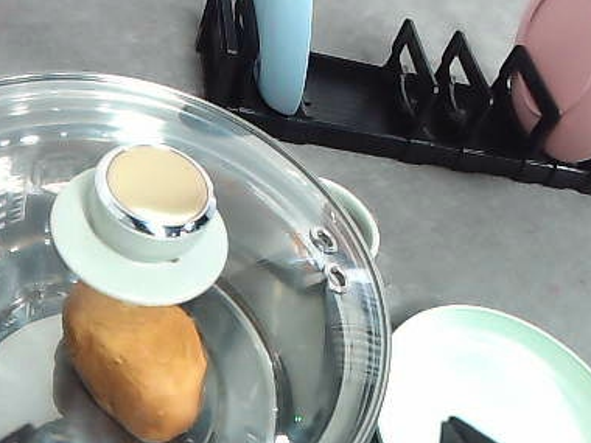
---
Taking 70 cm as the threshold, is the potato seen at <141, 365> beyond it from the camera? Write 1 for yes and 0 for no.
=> 0
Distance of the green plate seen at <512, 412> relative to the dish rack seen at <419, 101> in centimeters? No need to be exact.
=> 30 cm
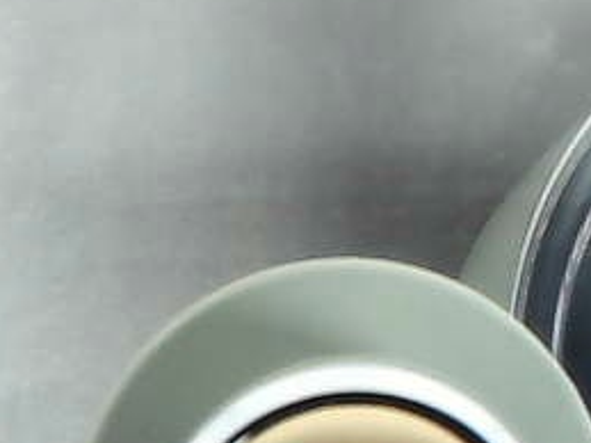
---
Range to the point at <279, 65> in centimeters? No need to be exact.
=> 45 cm
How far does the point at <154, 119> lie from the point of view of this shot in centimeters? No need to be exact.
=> 44 cm
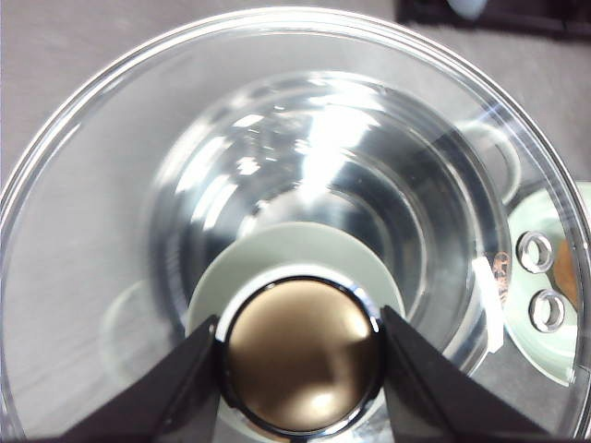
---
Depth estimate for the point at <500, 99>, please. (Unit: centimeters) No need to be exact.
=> 16 cm
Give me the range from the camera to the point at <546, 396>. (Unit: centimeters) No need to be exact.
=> 41 cm
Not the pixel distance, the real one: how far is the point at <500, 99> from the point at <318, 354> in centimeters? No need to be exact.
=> 12 cm
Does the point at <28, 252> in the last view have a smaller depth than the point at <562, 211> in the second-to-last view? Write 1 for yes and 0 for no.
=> 0
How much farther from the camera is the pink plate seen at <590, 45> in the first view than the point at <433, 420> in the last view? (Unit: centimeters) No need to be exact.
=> 57 cm
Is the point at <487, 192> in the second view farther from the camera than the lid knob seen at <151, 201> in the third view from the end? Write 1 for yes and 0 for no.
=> 1
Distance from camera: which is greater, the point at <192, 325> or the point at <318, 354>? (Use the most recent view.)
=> the point at <192, 325>
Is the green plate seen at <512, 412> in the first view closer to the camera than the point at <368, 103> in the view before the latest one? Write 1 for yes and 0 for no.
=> 0
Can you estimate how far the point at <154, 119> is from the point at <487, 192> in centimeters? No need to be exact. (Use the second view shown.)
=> 14 cm
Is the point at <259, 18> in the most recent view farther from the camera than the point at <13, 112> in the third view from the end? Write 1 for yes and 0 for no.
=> 0
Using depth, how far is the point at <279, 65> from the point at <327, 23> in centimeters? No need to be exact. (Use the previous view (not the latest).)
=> 3 cm
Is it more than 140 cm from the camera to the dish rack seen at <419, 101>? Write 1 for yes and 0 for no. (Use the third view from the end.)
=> 0
